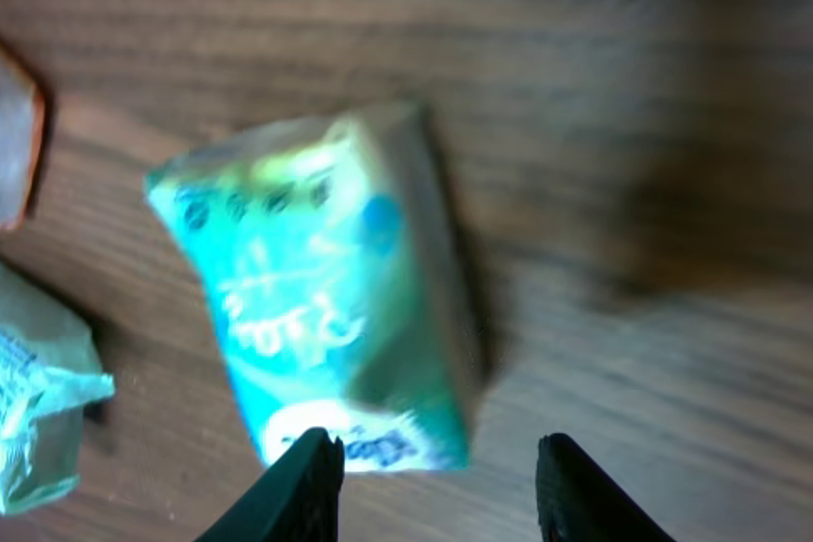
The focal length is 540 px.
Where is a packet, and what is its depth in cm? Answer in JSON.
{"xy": [298, 209], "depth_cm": 9.2}
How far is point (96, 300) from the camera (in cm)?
17.0
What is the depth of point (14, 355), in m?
0.151
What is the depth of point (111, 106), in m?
0.136
